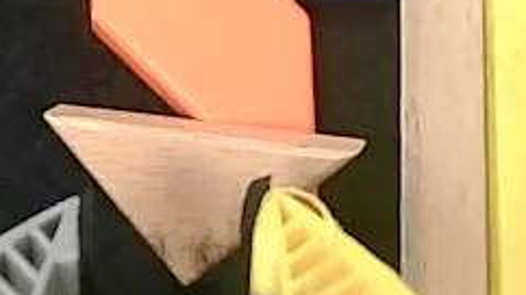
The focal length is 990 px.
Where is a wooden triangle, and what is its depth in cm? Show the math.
Pixel: (201, 163)
Endpoints: (185, 285), (205, 121)
Apparent size = sqrt((205 - 185)^2 + (285 - 121)^2) = 165 px
Physical size ≈ 2.5 cm
Depth = focal length * physical size / apparent size = 990 * 2.5 / 165 = 15.0 cm
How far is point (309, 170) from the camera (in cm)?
14.5
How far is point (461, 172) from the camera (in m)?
0.15
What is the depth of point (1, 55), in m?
0.16
